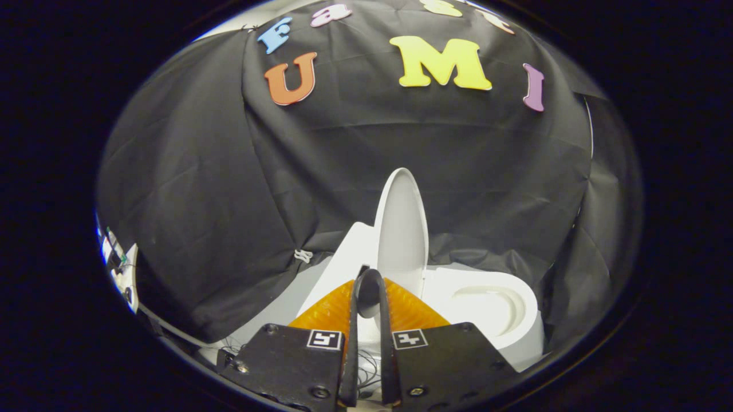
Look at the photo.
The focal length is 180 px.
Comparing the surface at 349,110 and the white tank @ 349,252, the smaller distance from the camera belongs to the white tank @ 349,252.
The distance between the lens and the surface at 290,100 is 73cm.
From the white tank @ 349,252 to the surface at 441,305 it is 32cm.
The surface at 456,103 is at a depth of 59cm.
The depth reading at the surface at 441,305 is 42cm.
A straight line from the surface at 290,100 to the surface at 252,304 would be 145cm long.
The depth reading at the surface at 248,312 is 80cm.
